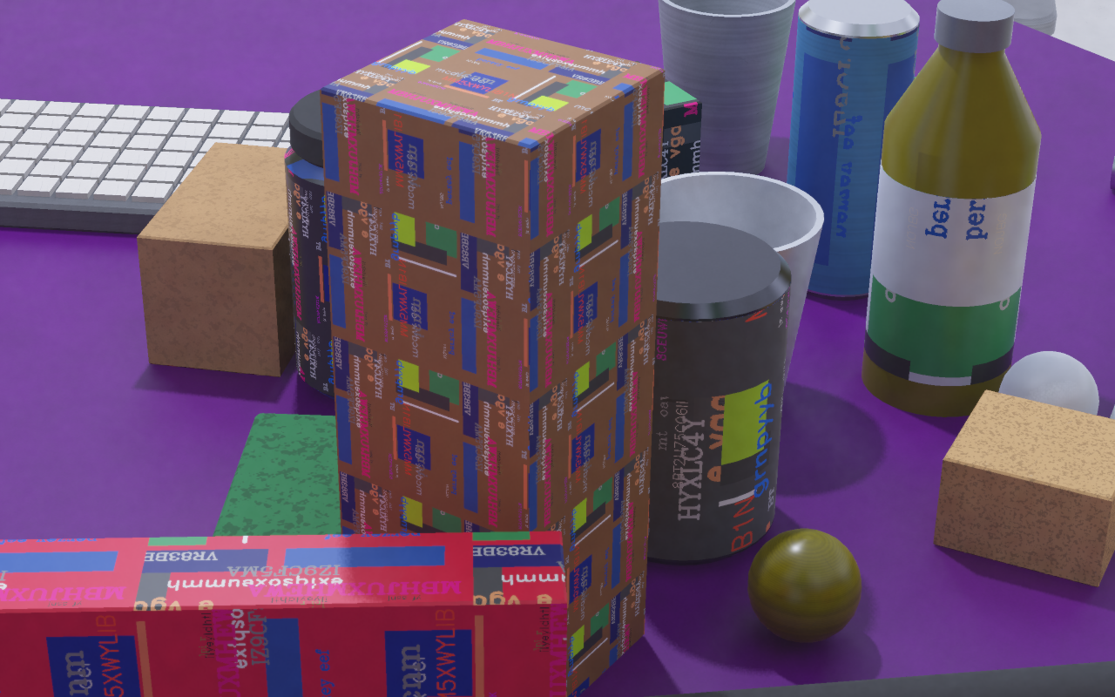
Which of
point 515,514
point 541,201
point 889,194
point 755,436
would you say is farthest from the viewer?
point 889,194

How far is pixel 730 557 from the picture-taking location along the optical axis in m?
0.785

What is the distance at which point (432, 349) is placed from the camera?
0.640 metres

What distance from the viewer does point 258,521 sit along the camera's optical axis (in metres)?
0.734

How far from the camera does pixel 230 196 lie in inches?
35.95

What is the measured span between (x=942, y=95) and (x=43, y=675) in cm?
41.8

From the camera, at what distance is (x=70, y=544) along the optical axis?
62.2 cm

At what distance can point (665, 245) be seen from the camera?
30.18 inches

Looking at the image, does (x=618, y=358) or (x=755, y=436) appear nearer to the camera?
(x=618, y=358)

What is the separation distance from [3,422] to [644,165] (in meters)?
0.348

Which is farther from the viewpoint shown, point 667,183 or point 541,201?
point 667,183

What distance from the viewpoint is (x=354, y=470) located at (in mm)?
683

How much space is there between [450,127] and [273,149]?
1.224 feet

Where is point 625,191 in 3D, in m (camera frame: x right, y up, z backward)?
(0.021, 0.048, -0.639)

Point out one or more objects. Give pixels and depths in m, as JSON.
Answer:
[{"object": "ball", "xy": [804, 585], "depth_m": 0.716}]

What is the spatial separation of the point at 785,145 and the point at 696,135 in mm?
147

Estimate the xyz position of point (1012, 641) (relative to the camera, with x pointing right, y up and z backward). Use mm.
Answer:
(161, -104, -741)

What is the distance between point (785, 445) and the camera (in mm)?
855
